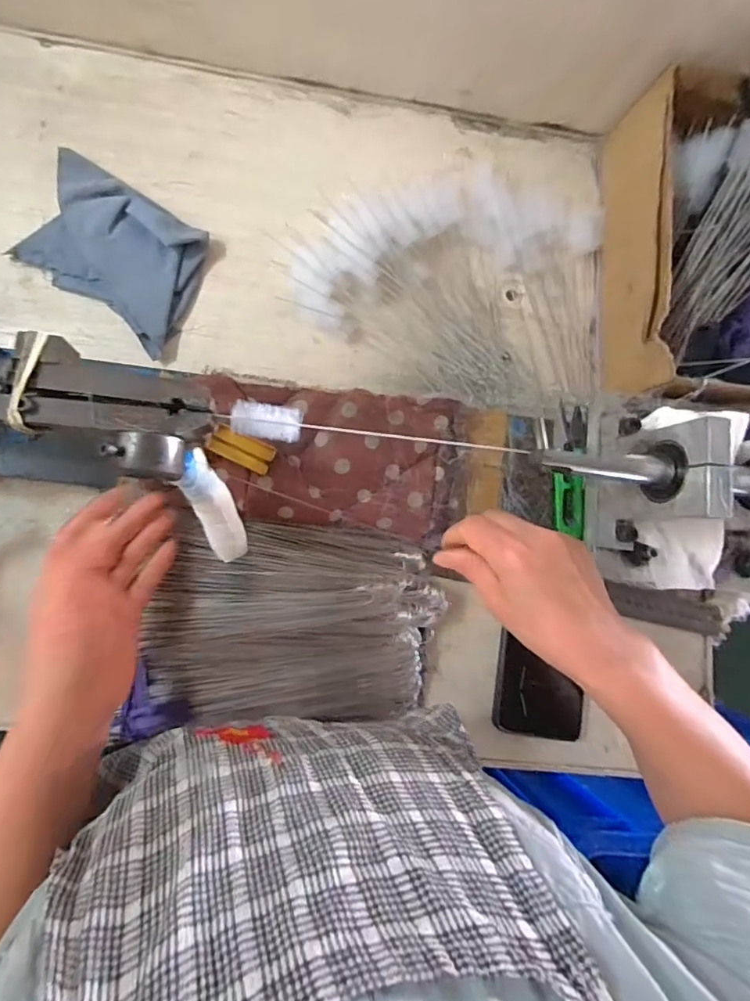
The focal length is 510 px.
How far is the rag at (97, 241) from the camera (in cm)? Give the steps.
Endpoints: (30, 234), (181, 330)
True span ≈ 15.6 cm
Span in pixels = √((181 - 30)² + (330 - 234)²) = 179 px
Distance = focal length · true span / span in pixels = 510 · 15.6 / 179 = 44.4 cm
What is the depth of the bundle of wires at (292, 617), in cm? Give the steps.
Endpoints: (146, 613), (444, 613)
True span ≈ 23.9 cm
Span in pixels = 444 - 146 = 298 px
Distance = focal length · true span / span in pixels = 510 · 23.9 / 298 = 40.9 cm
